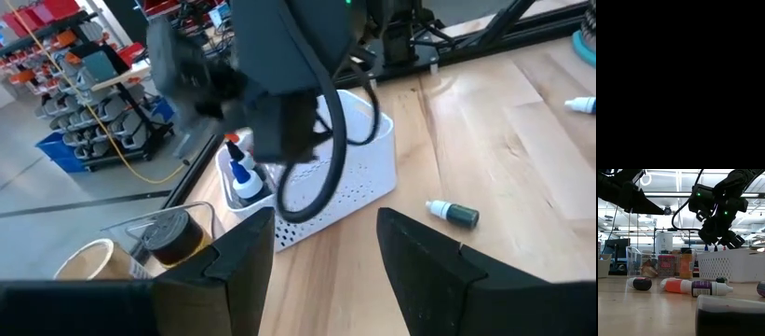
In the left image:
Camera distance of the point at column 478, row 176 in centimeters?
roughly 32.8cm
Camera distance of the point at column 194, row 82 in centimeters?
roughly 20.3cm
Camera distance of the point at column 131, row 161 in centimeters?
roughly 284.5cm
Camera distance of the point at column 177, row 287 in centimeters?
roughly 4.1cm
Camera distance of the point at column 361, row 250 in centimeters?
roughly 31.0cm
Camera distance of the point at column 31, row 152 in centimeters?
roughly 406.2cm
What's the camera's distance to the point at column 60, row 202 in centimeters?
roughly 276.1cm
